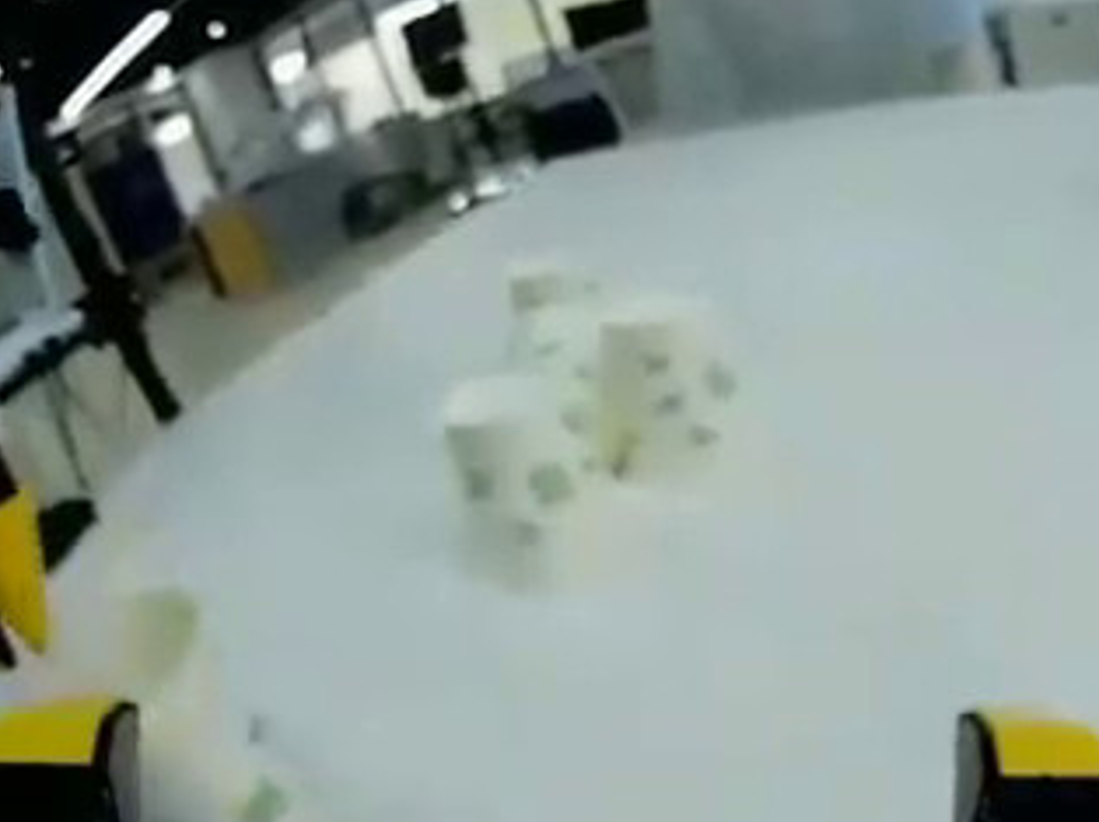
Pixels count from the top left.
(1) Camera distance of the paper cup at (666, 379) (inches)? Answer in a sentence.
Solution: The depth of the paper cup at (666, 379) is 12.7 in.
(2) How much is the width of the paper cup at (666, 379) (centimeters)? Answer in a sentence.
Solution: The width across the paper cup at (666, 379) works out to 6.3 cm.
